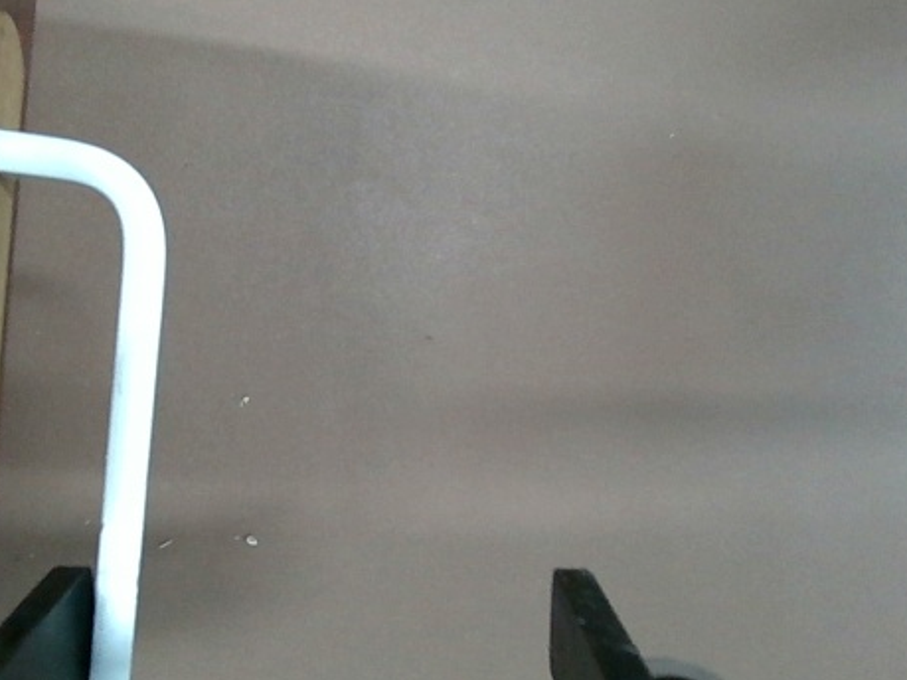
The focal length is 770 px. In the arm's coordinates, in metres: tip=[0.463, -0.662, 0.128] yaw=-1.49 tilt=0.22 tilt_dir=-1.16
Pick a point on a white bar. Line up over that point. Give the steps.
White bar: pixel (32, 155)
Going straight down, the gripper lands at: (274, 475)
Error right in the image ≈ -0.054 m
Error up in the image ≈ 0.094 m
Image right, in the arm's axes = (cos(yaw), sin(yaw)) = (cos(-1.49), sin(-1.49)) = (0.081, -0.997)
Image up, in the arm's axes = (-sin(yaw), cos(yaw)) = (0.997, 0.081)
Move = error right × image right + error up × image up = -0.054 × (0.081, -0.997) + 0.094 × (0.997, 0.081) = (0.089, 0.061) m
Goal = tip + move = (0.463, -0.662) + (0.089, 0.061) = (0.552, -0.601) m
Length of the move = √(0.089² + 0.061²) = 0.108 m
Lined up before the move (within 0.02 m)? 0.108 ≥ 0.02, so no
